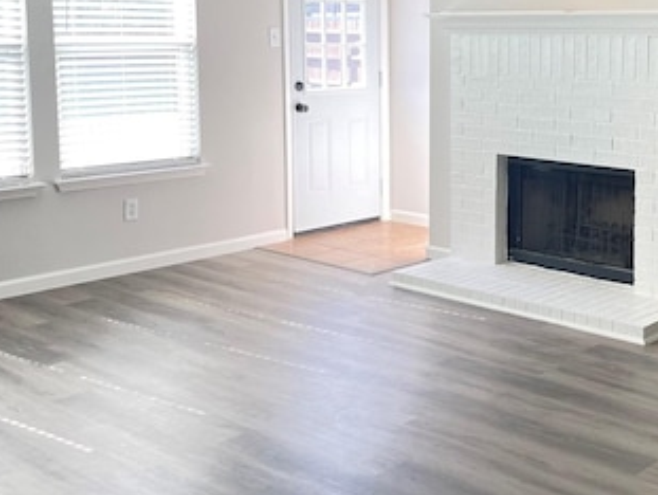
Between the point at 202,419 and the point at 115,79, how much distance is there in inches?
102

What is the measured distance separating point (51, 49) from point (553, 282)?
2.85m

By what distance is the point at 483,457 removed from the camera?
10.8ft

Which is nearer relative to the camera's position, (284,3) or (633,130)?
(633,130)

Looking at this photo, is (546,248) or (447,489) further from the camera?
(546,248)

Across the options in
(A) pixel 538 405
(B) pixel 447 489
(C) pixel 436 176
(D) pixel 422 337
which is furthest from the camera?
(C) pixel 436 176

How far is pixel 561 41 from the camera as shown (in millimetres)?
4856

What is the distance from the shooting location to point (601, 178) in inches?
195

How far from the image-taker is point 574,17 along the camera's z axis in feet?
15.5

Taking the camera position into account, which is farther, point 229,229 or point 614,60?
point 229,229

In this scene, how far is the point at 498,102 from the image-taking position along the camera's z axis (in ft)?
17.1

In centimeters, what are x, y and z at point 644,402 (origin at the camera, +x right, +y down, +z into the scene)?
(117, 58, 369)

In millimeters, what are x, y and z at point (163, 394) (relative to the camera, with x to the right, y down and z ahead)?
(-611, 547, 3987)

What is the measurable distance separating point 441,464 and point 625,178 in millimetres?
2190

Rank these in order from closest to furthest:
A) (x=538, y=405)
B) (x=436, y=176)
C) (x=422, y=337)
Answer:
(x=538, y=405)
(x=422, y=337)
(x=436, y=176)

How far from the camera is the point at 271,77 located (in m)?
6.39

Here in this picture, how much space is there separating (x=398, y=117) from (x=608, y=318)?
9.80 ft

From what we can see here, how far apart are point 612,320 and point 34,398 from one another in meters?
2.39

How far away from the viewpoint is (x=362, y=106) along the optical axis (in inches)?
275

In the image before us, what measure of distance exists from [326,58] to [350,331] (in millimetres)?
2620

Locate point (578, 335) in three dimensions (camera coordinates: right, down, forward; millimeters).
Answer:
(1122, 398, 4494)

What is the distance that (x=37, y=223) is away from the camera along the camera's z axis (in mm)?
5490

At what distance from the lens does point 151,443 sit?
355cm
